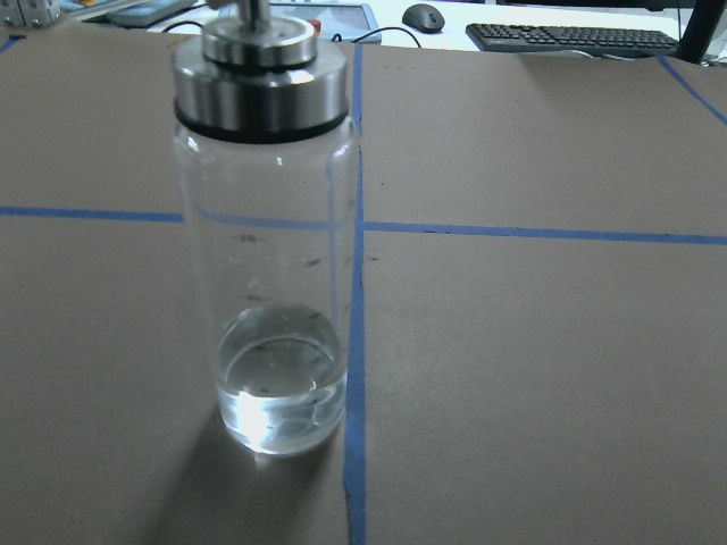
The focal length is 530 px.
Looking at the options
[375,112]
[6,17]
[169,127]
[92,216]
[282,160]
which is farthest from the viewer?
[6,17]

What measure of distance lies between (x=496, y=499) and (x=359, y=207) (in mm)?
229

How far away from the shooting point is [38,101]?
49.2 cm

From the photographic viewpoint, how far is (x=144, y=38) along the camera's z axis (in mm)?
641

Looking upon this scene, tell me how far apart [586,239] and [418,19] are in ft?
2.73

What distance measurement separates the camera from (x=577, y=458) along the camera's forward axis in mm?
245

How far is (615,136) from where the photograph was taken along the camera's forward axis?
517 mm

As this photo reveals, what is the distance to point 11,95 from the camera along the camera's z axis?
0.50 meters

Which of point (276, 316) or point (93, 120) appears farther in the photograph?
point (93, 120)

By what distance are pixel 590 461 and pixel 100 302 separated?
271 millimetres

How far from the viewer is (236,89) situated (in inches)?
5.63

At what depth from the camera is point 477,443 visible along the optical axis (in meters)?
0.25

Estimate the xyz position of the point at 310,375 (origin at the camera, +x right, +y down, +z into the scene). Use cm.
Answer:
(-2.2, 4.3, 21.5)

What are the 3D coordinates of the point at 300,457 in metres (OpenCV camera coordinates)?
(-0.029, 0.084, 0.237)

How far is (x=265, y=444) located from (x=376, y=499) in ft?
0.18

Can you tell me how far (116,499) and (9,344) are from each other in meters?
0.12

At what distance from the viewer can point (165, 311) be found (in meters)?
0.30

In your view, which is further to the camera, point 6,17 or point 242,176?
point 6,17

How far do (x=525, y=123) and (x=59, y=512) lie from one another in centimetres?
49.2

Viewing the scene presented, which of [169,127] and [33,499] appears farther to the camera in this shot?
[169,127]

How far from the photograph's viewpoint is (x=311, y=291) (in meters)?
0.19

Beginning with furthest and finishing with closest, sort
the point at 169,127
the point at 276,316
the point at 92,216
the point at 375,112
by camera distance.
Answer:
the point at 375,112 > the point at 169,127 > the point at 92,216 > the point at 276,316

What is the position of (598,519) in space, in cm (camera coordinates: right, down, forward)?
(9.9, 10.6, 22.3)
